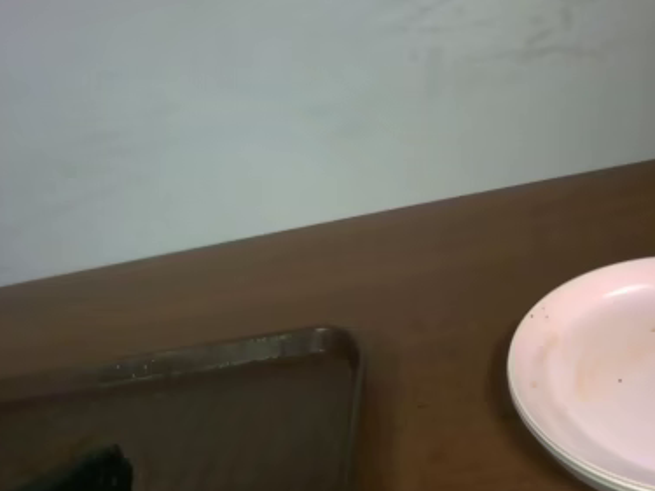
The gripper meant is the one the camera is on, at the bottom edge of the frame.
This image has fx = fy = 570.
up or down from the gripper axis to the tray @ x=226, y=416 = down
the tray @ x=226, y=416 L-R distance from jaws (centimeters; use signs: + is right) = -11.8
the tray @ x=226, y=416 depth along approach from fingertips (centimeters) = 23.4
